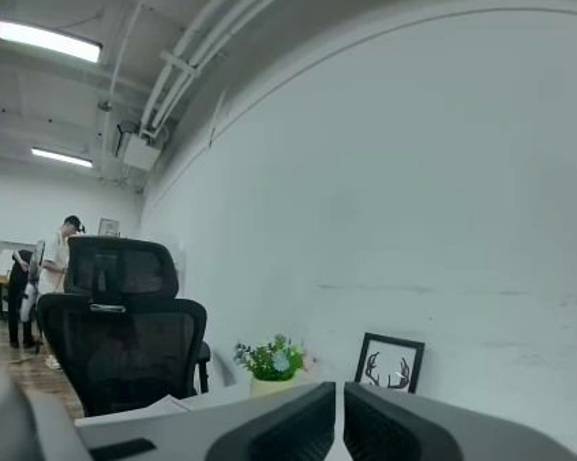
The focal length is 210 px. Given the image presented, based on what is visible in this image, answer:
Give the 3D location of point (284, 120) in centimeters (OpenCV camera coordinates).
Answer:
(-3.5, -54.3, 101.7)

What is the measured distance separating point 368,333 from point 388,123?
621mm

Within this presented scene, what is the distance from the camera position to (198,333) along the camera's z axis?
588 mm

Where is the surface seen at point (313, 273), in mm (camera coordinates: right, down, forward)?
(74, 132, 625)

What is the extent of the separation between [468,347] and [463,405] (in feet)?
0.45

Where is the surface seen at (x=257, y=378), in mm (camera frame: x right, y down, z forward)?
(-91, 343, 417)

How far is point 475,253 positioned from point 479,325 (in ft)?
0.51

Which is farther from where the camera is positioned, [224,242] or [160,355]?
[224,242]

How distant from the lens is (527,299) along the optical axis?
0.21 m

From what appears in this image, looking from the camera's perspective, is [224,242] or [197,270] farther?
[197,270]

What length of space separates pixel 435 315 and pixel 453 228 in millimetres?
204

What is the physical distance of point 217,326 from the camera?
1007mm

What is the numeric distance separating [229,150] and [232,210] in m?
0.52

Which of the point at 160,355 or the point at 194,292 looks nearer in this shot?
the point at 160,355

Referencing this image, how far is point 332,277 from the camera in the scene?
22.42 inches

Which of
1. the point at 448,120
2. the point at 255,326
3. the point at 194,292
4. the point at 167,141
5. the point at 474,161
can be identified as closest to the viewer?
the point at 474,161

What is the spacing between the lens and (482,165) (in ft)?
1.16

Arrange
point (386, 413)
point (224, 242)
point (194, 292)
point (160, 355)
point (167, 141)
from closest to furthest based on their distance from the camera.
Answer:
point (386, 413), point (160, 355), point (224, 242), point (194, 292), point (167, 141)

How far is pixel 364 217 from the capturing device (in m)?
0.55

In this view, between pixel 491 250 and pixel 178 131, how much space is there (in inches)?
164.68

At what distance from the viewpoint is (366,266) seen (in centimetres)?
50.2

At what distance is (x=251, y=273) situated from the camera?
871mm

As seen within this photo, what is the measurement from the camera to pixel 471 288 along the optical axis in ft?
1.00
